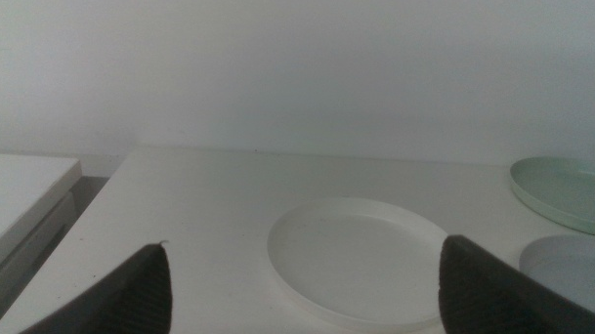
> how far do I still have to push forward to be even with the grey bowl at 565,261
I'd say 28.7 centimeters.
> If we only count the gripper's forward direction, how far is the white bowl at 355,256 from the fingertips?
About 27.5 centimeters, forward only.
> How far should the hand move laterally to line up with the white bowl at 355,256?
Roughly 6.0 centimeters right for the white bowl at 355,256.
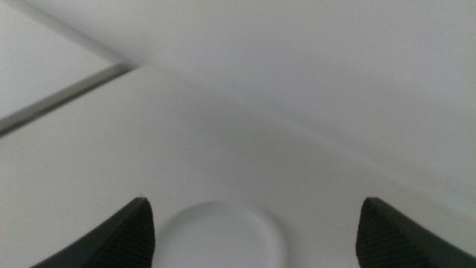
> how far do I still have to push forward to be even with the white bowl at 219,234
I'd say 32.4 centimeters.
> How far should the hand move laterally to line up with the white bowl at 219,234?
Roughly 3.6 centimeters left for the white bowl at 219,234.
